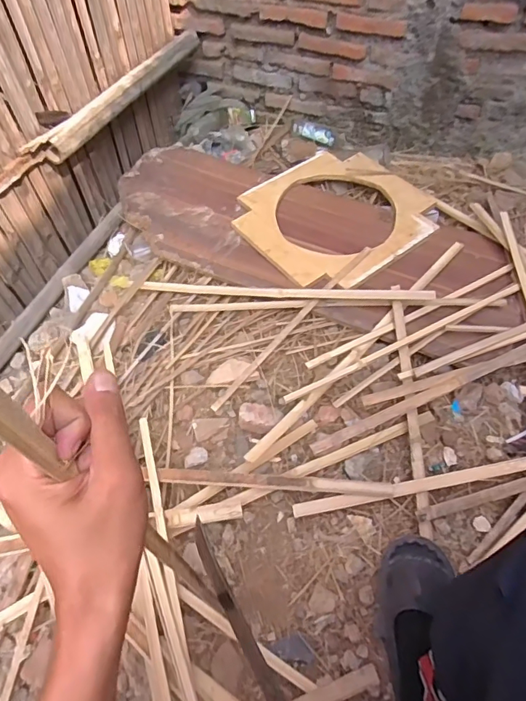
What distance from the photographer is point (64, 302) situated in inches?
46.71

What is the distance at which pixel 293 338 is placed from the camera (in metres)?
1.108

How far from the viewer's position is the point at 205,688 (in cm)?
73.6

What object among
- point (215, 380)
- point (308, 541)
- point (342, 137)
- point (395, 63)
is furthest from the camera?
point (342, 137)

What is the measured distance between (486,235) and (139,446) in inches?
39.18

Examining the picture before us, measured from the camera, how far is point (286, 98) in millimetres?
1538

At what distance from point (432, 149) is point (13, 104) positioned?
1175 mm

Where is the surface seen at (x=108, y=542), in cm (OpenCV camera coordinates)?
(-8.4, 10.4, 25.6)

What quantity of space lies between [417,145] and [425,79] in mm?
186

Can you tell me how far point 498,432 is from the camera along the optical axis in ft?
3.333

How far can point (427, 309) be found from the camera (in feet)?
3.576

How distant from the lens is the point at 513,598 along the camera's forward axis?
1.453 ft

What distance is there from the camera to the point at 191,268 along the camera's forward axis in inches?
48.45

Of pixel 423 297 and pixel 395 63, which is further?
pixel 395 63

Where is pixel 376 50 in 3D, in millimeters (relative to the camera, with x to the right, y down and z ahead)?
(323, -857, 1352)

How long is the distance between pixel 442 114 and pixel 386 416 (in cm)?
99.2

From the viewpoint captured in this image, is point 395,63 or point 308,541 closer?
point 308,541

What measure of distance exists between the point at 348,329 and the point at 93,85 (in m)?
0.886

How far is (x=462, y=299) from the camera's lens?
1.082 m

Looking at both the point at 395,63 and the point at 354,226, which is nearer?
the point at 354,226

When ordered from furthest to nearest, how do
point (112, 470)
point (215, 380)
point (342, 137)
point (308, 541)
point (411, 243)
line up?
point (342, 137) → point (411, 243) → point (215, 380) → point (308, 541) → point (112, 470)

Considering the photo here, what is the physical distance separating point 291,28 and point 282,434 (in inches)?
47.33

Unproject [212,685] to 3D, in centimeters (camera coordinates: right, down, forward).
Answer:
(-8.0, 52.7, 74.2)
